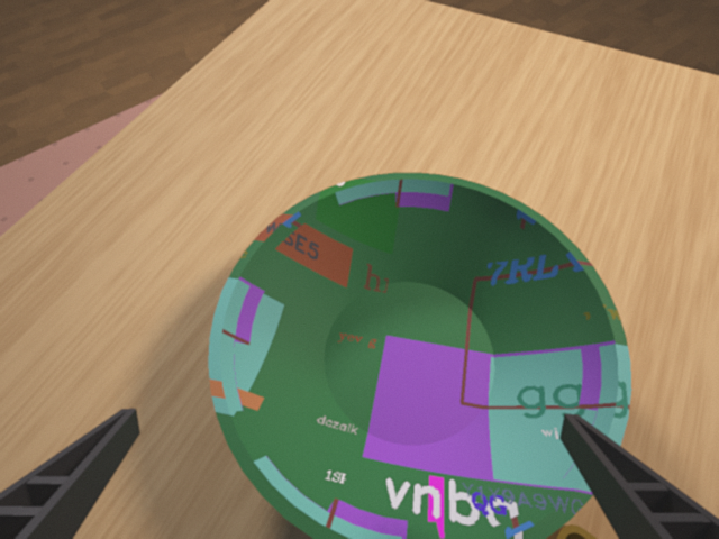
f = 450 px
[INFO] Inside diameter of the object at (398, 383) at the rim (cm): 14.8
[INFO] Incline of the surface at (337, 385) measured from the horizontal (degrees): 0
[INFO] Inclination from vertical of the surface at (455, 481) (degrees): 48
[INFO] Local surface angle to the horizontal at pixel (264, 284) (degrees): 46
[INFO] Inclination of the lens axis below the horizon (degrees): 59
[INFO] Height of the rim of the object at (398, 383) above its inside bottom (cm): 3.4
